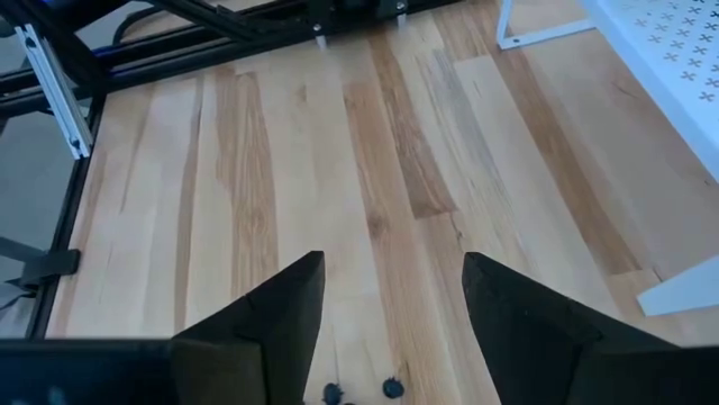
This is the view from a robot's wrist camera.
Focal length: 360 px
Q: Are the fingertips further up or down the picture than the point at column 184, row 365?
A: Up.
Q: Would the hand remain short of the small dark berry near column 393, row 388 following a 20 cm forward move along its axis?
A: No.
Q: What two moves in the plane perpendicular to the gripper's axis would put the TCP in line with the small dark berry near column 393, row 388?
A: Right 1.3 cm / down 16.3 cm.
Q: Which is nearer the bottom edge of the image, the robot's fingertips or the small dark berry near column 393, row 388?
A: The small dark berry near column 393, row 388.
